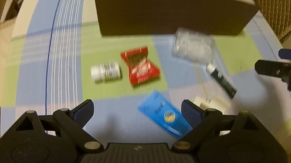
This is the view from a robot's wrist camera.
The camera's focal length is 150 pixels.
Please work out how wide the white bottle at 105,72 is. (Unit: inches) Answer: Around 1.3 in, I'd say.
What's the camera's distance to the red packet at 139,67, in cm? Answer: Roughly 23.8 cm.
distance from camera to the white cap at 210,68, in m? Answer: The camera is 0.265 m from the white cap at 210,68.
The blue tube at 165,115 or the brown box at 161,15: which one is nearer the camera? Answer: the blue tube
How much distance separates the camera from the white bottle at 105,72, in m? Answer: It's about 0.242 m away.
